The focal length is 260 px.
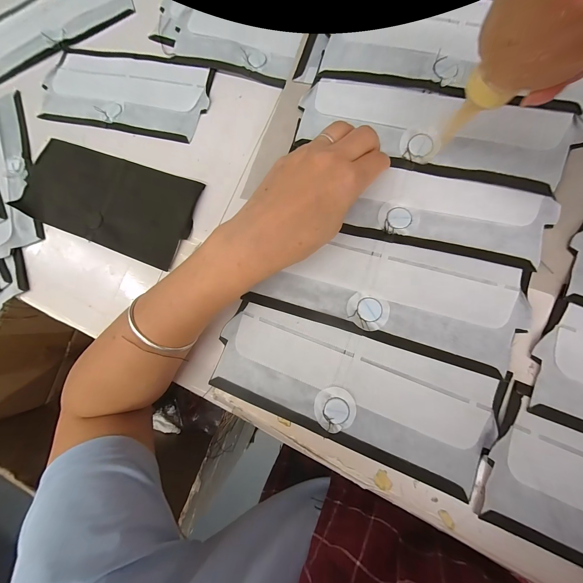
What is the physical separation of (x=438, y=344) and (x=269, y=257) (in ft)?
0.530

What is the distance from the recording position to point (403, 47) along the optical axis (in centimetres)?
24.7

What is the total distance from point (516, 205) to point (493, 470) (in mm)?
217

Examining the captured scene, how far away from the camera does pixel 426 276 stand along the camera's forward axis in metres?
0.229

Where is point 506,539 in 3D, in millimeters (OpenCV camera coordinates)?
(163, 188, 195)

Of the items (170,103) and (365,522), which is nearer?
(365,522)

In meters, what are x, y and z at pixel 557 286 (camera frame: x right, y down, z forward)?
(0.220, -0.004, 0.213)

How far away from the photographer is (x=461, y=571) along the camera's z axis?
206 millimetres

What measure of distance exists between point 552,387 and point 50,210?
0.549 metres

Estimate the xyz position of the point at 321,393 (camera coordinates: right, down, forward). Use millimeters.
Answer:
(26, 90, 227)

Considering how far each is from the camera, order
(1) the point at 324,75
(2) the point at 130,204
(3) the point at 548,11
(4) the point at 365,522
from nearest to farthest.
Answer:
(3) the point at 548,11 → (4) the point at 365,522 → (1) the point at 324,75 → (2) the point at 130,204

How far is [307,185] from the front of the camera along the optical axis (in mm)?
179

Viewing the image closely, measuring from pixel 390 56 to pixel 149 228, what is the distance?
30.4 centimetres

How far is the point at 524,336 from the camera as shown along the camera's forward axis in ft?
0.695

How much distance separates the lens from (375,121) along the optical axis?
0.247 metres

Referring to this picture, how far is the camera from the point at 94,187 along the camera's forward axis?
311 millimetres

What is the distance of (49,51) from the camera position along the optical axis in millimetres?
351

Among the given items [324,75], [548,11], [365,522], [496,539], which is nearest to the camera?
[548,11]

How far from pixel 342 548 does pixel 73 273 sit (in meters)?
0.390

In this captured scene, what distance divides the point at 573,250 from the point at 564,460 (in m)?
0.167

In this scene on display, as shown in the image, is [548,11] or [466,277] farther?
[466,277]

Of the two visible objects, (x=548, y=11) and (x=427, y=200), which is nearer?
(x=548, y=11)

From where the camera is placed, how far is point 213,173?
300 millimetres
